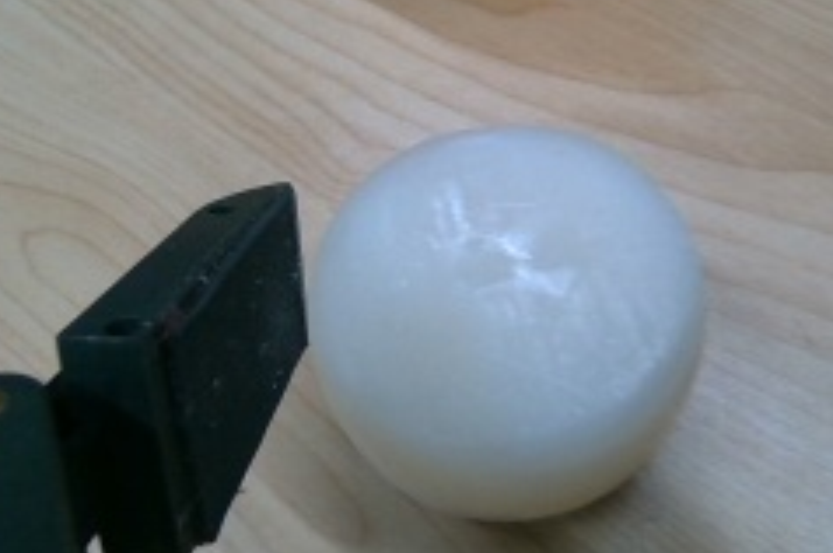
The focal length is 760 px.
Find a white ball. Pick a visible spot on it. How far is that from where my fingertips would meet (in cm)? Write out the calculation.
Where the fingertips would meet: pixel (580, 247), depth: about 11.2 cm
White ball: pixel (505, 316), depth: about 11.4 cm
Ahead = object depth - fingertip depth = 11.4 - 11.2 = 0.2 cm
Right of the fingertips: about -1.1 cm
Down from the fingertips: about 1.1 cm
Distance = sqrt(ahead^2 + right^2 + down^2) = sqrt(0.2^2 + (-1.1)^2 + 1.1^2) = 1.6 cm
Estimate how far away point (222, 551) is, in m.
0.132
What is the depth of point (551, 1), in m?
0.208
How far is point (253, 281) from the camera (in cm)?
8.2
